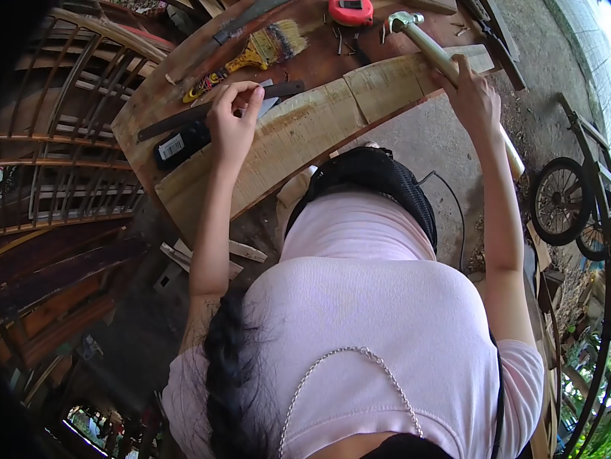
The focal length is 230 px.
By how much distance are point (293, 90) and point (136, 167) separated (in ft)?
1.021

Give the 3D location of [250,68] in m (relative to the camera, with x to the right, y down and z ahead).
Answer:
(-0.091, -0.243, 0.287)

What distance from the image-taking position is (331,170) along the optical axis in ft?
1.181

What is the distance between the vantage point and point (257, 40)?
25.8 cm

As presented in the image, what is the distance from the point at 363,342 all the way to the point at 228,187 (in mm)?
242

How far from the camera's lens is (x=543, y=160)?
0.989 meters

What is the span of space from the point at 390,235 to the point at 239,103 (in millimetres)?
282

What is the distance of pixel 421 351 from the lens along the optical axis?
0.135 meters

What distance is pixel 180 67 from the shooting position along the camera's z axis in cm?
25.5

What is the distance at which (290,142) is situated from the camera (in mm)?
313

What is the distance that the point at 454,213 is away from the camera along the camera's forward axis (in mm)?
1299

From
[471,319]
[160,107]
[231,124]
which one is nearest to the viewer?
[471,319]

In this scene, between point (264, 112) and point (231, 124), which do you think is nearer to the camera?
point (231, 124)

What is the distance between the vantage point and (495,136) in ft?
0.693

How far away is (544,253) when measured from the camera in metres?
1.173

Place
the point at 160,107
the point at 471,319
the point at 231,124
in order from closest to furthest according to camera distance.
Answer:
the point at 471,319
the point at 231,124
the point at 160,107

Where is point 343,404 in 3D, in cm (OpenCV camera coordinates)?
(2.1, 11.5, 12.0)

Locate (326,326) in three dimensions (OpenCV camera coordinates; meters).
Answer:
(0.014, 0.070, 0.160)

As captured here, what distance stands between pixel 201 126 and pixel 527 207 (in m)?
1.991

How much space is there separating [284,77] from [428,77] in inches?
8.55

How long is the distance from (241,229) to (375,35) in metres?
1.184

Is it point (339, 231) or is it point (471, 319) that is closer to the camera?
point (471, 319)

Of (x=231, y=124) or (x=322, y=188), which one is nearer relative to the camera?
(x=231, y=124)
